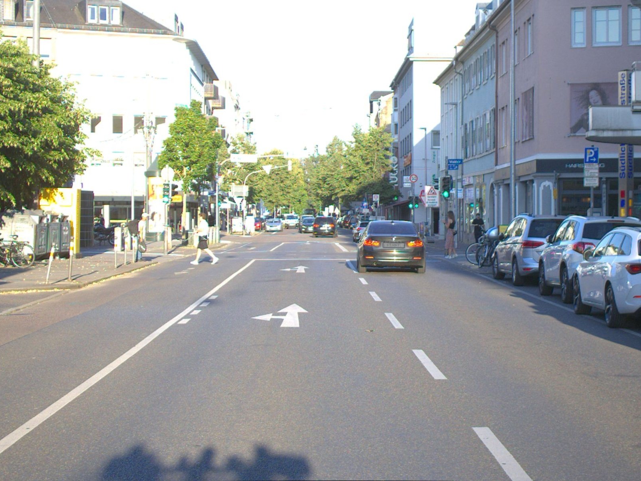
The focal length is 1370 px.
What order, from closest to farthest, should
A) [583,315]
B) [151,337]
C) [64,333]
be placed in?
1. [151,337]
2. [64,333]
3. [583,315]

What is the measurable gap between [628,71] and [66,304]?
34135mm

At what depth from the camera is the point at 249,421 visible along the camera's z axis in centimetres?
1022

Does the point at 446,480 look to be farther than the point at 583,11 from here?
No

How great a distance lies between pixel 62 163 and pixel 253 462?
39.0 m

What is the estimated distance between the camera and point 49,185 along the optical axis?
46781 millimetres

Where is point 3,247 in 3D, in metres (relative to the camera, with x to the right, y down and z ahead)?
(-8.65, 0.18, 37.47)

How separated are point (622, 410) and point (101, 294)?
1876cm

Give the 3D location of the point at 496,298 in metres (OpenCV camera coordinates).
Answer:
(3.38, 1.09, 26.23)

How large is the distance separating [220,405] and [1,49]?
33262 millimetres

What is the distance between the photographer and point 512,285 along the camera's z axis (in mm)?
30819

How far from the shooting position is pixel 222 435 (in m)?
9.53

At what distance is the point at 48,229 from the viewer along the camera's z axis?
1678 inches

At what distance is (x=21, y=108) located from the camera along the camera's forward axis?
40.0 m

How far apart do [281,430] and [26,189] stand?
37.0 metres

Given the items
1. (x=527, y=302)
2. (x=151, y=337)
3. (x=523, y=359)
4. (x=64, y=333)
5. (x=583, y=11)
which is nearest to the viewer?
(x=523, y=359)

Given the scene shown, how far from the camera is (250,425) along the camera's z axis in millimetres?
10015

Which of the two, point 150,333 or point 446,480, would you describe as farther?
point 150,333

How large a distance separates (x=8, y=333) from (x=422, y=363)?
702 centimetres

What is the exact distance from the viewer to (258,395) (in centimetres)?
1149

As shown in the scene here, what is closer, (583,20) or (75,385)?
(75,385)

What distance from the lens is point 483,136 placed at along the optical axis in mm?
79460

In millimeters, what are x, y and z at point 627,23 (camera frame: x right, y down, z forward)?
(12872, -9008, 57349)
